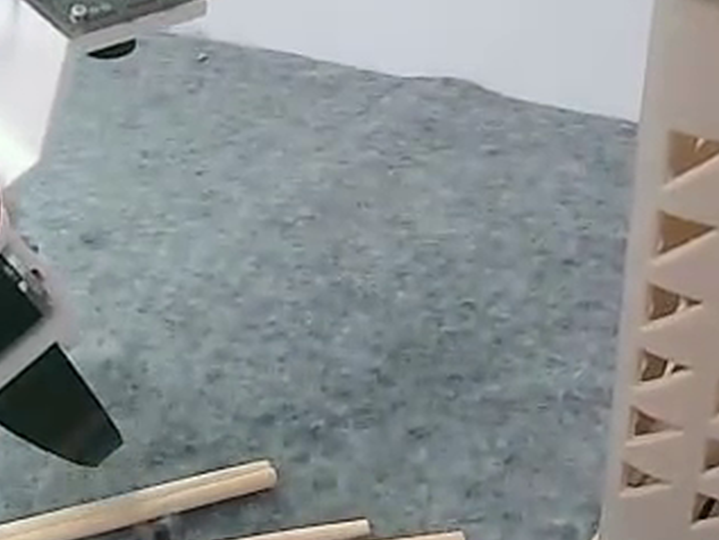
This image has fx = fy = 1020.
Input: Compared with point column 447, row 221, is point column 561, row 382 closer to the camera?
Output: Yes.
Input: Does point column 579, row 491 appear deeper in the image than point column 302, row 273?
Output: No.
Input: So how far away from us is point column 216, row 418 in this picture? [inches]
Output: 12.3
Input: How far is point column 35, row 488 from where the picture was taken? [inches]
Output: 11.4
Input: Point column 629, row 12 — depth? [inches]
Output: 19.3
Input: distance from point column 629, row 12 to point column 216, row 418? [inches]
Output: 11.4
